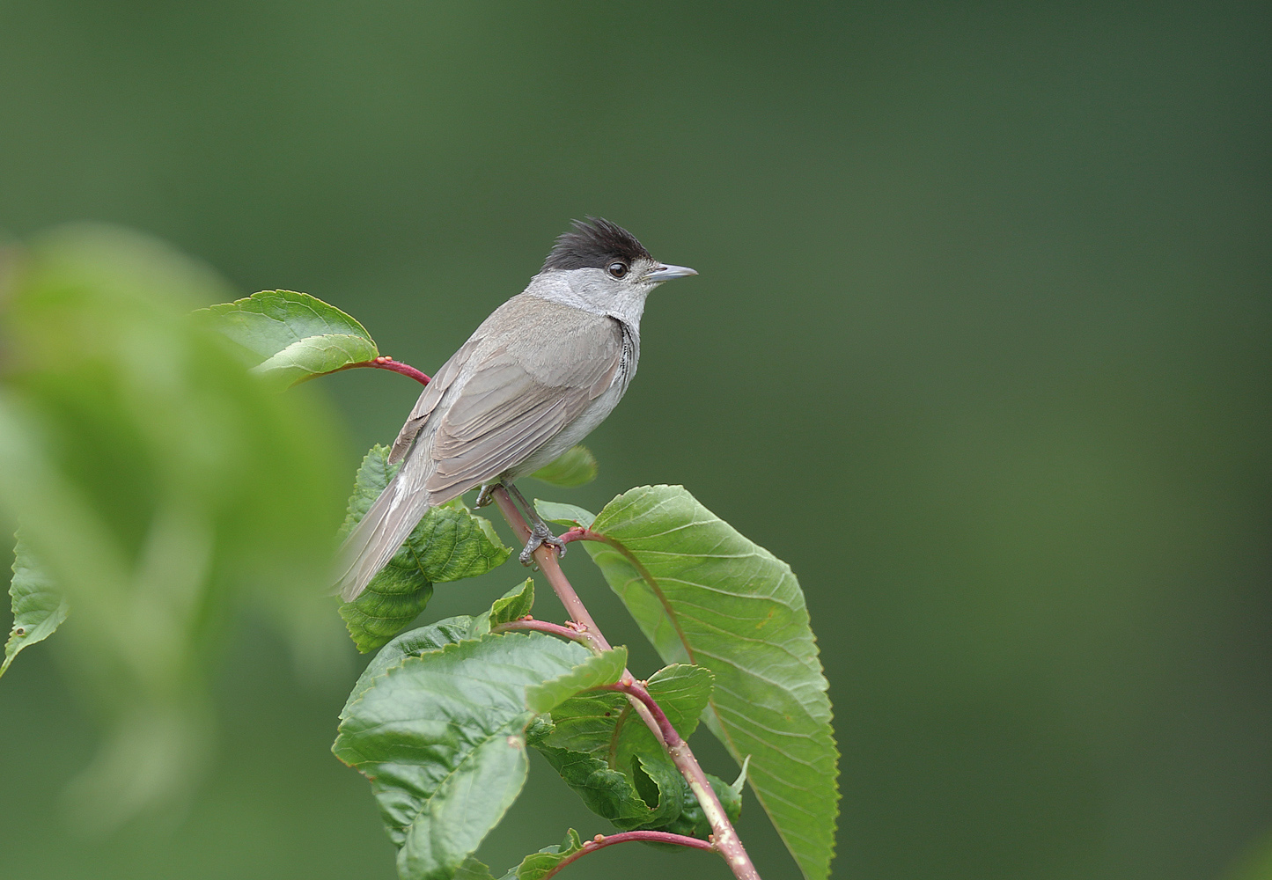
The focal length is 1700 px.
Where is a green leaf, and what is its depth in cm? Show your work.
Location: (414, 560)
Edges: (363, 651), (452, 502)
Size in pixels = √((452 − 363)² + (651 − 502)²) = 174 px
Physical size ≈ 5.0 cm
Depth = focal length × physical size / size in pixels = 1700 × 5.0 / 174 = 48.9 cm
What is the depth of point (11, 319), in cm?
31.5
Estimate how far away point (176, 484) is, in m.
0.311
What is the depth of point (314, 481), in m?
0.312
